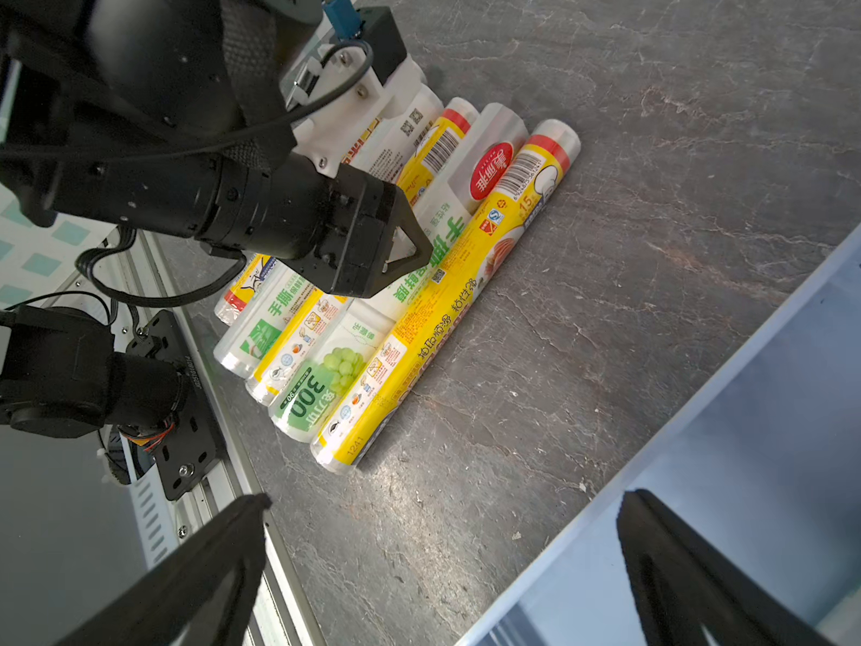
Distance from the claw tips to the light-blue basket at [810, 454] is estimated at 243 millimeters.
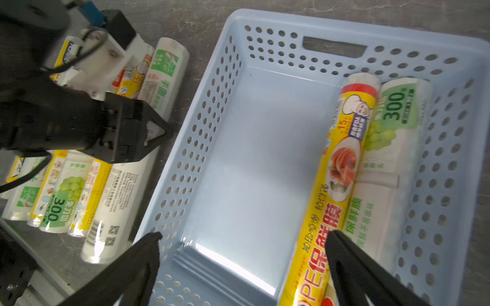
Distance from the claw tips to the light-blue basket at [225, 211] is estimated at 157 millimeters.
